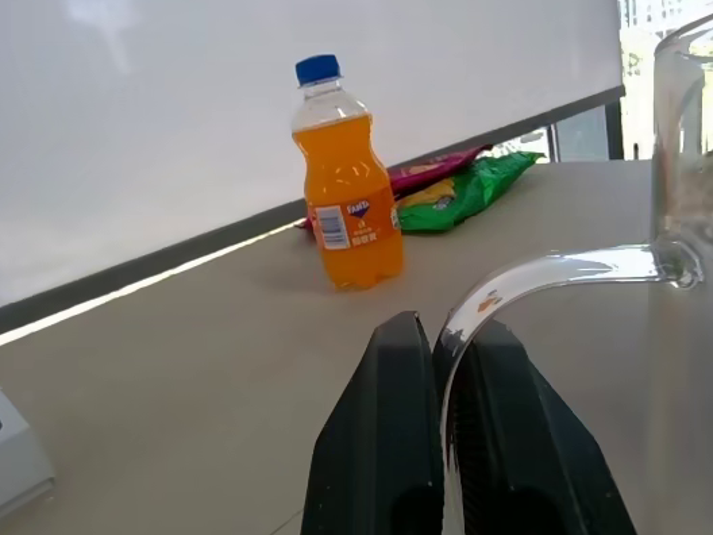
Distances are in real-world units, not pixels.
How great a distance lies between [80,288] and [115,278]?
0.125 feet

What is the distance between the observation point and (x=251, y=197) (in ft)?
2.407

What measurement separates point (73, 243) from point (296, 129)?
37.6 centimetres

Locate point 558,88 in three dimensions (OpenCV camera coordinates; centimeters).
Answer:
(41.3, -36.5, 108.8)

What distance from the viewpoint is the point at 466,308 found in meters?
0.086

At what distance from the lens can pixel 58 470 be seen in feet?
0.827

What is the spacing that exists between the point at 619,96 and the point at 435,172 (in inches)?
36.17

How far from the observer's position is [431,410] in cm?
6.7

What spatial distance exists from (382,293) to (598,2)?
1083 mm

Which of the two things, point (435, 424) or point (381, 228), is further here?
point (381, 228)

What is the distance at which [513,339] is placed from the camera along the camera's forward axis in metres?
0.078

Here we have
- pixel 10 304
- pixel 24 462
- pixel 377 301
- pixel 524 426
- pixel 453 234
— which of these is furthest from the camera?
pixel 10 304

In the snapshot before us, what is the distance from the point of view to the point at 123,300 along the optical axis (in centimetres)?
49.0

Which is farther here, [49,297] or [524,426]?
[49,297]

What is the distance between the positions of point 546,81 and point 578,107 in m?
0.119

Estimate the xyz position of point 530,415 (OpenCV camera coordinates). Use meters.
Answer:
(0.022, 0.019, 0.066)

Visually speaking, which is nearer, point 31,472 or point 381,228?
point 31,472

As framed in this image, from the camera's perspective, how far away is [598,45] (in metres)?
1.153

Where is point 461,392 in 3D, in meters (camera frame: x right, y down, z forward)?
(0.015, 0.019, 0.078)

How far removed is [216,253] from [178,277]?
201 millimetres

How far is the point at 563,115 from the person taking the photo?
1.111 metres

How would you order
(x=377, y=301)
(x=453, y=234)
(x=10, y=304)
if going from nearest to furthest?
(x=377, y=301) → (x=453, y=234) → (x=10, y=304)

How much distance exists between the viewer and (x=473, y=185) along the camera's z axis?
1.658ft
